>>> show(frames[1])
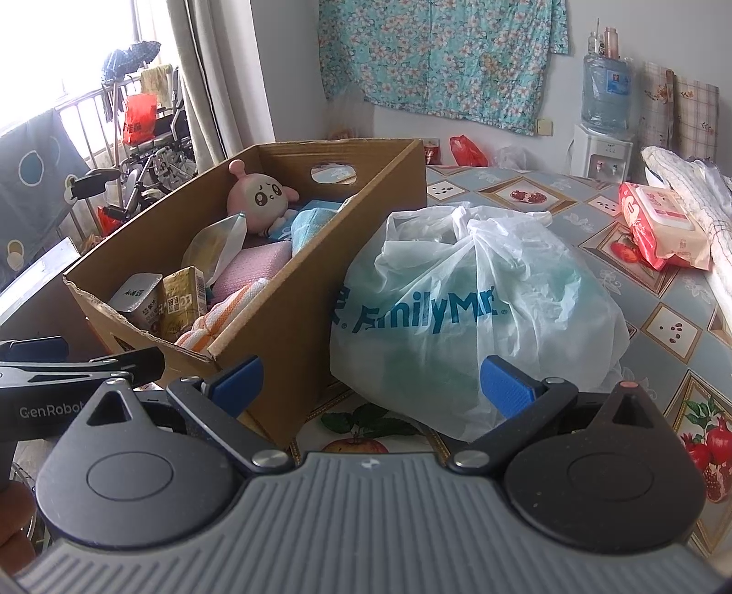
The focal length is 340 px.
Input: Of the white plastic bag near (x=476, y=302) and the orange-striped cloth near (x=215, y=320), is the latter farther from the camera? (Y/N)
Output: Y
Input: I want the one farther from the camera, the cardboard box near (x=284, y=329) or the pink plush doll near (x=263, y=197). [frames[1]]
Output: The pink plush doll
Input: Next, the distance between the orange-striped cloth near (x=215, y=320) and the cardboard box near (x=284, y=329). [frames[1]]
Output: 100 millimeters
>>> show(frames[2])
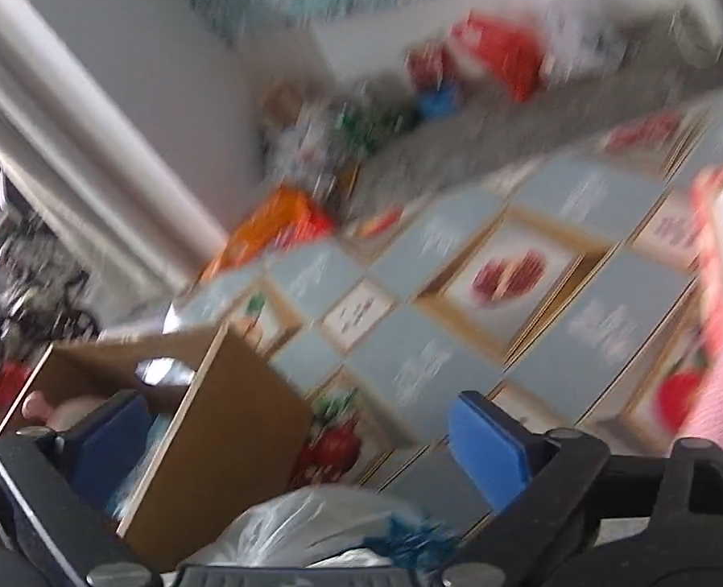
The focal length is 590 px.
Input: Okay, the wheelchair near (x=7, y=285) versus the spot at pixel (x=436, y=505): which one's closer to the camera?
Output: The spot at pixel (x=436, y=505)
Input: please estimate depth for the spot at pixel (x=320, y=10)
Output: 1881 millimeters
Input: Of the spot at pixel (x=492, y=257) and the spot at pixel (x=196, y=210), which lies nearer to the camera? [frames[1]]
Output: The spot at pixel (x=492, y=257)
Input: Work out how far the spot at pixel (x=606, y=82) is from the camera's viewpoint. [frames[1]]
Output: 1156 millimeters
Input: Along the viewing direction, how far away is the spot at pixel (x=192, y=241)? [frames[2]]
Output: 1957 millimeters
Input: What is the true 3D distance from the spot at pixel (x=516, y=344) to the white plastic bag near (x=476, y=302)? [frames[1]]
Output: 37 millimeters
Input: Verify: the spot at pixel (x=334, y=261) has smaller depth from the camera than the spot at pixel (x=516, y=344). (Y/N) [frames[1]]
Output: N
